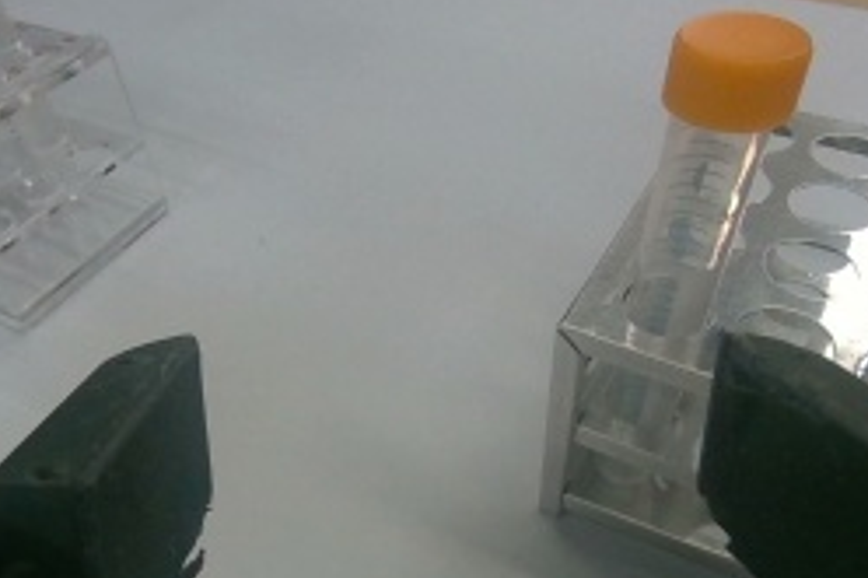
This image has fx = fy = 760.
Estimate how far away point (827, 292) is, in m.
0.156
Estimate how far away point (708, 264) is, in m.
0.142
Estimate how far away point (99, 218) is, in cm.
31.0
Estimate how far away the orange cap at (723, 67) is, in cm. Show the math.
Physical span ≈ 1.9 cm
Opposite edges: (674, 55), (800, 86)
Apparent span = √((800 - 674)² + (86 - 55)²) = 130 px
Distance from the camera = focal length × physical span / apparent span = 760 × 1.9 / 130 = 11.1 cm
